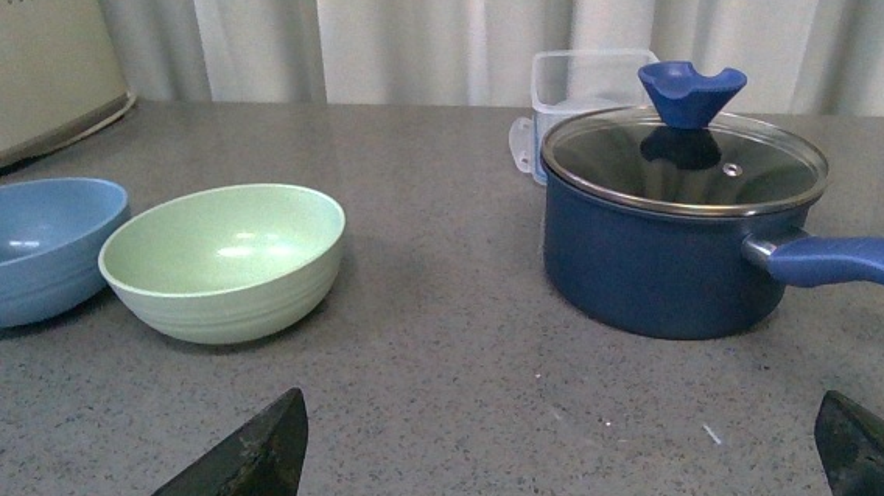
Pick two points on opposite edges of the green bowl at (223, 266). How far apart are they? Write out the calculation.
True size ≈ 12.9 cm
Opposite edges: (98, 263), (340, 263)
Size in pixels = 340 − 98 = 242 px
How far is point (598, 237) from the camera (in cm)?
35.0
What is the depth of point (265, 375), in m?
0.34
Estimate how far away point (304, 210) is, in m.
0.42
